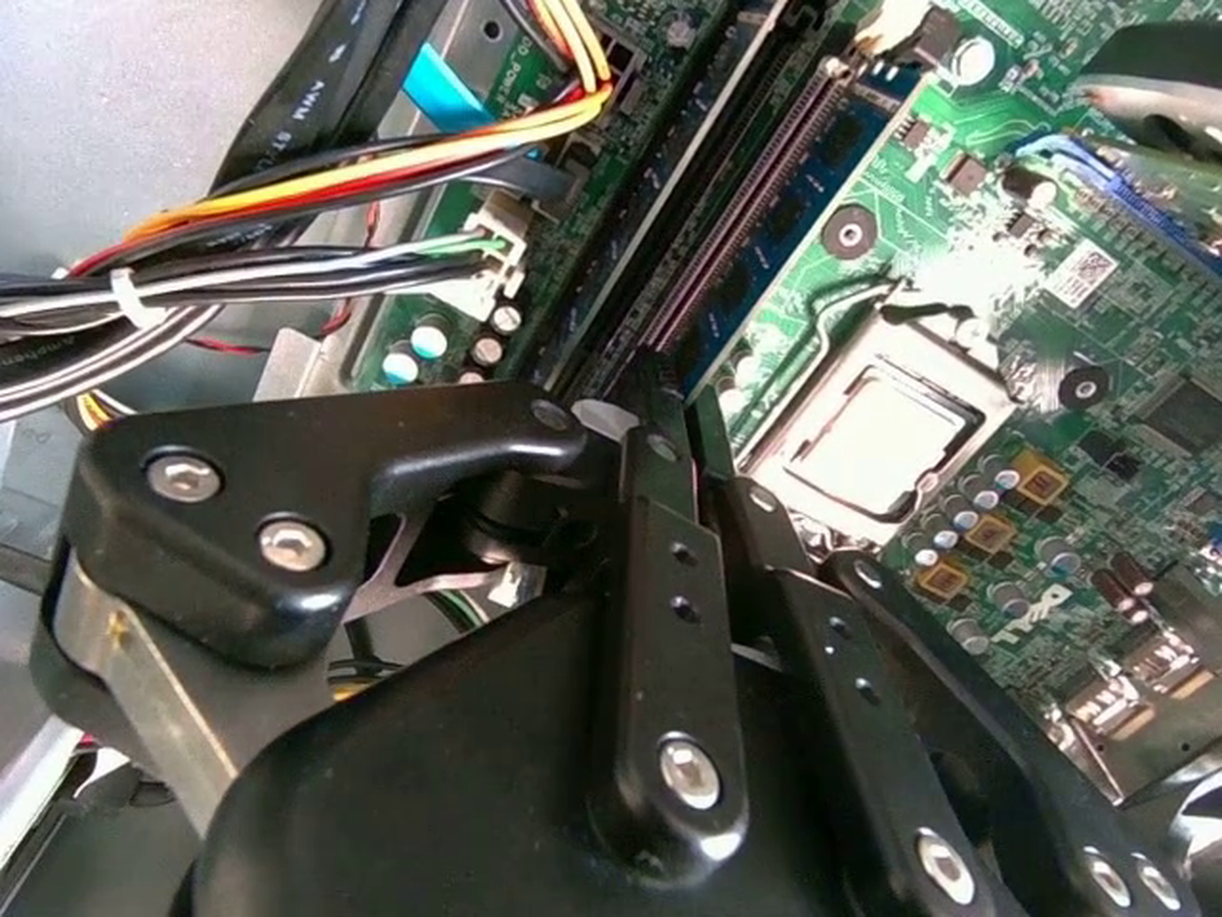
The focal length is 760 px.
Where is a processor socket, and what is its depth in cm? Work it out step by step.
Position in the image: (888, 419)
Opposite edges: (810, 517), (951, 346)
Size in the image = sqrt((951 - 810)^2 + (517 - 346)^2) = 222 px
Real size ≈ 5.4 cm
Depth = focal length * real size / size in the image = 760 * 5.4 / 222 = 18.5 cm
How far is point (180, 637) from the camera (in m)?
0.07
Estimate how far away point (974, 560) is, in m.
0.21
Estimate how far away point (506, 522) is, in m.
0.11
